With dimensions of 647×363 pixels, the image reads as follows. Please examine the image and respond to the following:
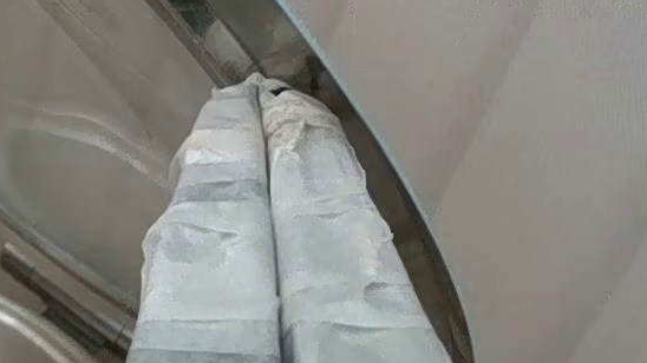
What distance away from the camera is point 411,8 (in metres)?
0.323

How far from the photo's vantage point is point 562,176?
314 millimetres

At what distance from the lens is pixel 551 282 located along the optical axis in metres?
0.324

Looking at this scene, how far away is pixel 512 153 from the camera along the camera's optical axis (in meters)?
0.319

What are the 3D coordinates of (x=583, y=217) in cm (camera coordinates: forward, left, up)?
(31.4, -9.9, -1.4)

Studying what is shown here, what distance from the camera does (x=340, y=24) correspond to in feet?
1.102

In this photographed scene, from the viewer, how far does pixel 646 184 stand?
303mm

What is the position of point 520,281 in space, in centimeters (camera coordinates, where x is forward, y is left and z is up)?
(32.9, -7.8, -4.1)

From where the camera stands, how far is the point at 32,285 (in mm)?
383

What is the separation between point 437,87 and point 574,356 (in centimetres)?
12.1

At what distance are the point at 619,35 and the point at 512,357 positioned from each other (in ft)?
0.451

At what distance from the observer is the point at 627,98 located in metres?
0.299

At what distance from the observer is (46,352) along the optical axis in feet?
1.175

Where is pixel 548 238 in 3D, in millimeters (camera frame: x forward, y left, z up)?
(321, -87, -22)

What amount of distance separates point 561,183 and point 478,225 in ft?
0.122
